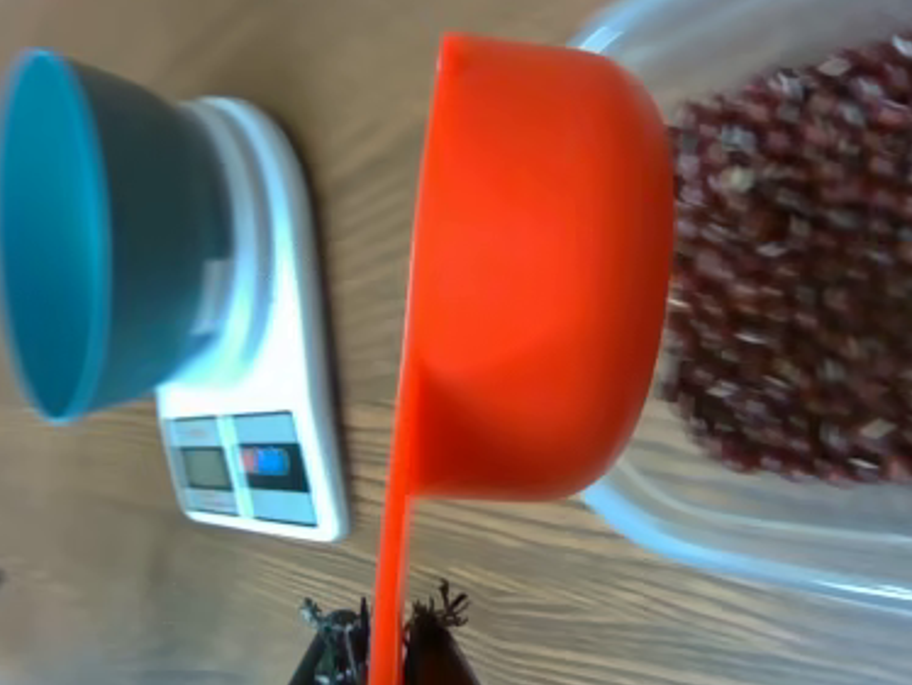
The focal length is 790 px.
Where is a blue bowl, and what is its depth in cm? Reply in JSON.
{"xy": [103, 176], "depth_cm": 29.4}
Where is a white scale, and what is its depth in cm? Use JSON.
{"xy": [245, 403], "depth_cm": 38.8}
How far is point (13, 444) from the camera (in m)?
0.815
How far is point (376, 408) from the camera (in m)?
0.346
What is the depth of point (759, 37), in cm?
15.9
